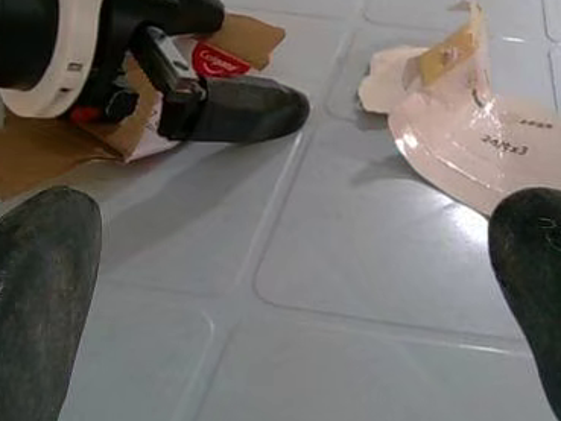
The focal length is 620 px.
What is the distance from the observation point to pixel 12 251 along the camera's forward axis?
7.3 cm

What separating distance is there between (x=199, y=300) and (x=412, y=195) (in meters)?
0.097

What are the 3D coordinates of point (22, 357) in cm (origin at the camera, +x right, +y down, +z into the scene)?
(-2.9, 1.6, 6.8)

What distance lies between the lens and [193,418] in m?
0.165

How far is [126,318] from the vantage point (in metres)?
0.186

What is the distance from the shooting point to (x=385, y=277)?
20.9cm

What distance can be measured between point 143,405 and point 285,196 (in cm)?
9.7

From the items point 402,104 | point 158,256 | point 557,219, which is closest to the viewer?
point 557,219

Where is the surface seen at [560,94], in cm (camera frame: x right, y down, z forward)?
(13.9, -5.8, 31.2)

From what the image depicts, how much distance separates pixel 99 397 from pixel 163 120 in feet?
0.343

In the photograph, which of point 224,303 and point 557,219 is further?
point 224,303

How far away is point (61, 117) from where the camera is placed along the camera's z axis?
0.245 m

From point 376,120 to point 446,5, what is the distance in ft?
0.514

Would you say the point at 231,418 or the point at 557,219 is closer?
the point at 557,219

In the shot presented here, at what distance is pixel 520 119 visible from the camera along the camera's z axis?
0.947ft

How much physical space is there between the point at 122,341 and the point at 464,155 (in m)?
0.161

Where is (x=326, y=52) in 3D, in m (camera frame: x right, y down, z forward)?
(0.024, -0.084, 0.325)

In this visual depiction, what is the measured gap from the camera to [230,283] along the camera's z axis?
201mm

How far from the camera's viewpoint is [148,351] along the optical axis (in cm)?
17.9

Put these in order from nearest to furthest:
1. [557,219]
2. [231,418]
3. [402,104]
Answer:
1. [557,219]
2. [231,418]
3. [402,104]

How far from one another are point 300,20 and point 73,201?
0.288 metres

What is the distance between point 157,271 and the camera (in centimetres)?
20.1

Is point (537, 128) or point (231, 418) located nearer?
point (231, 418)
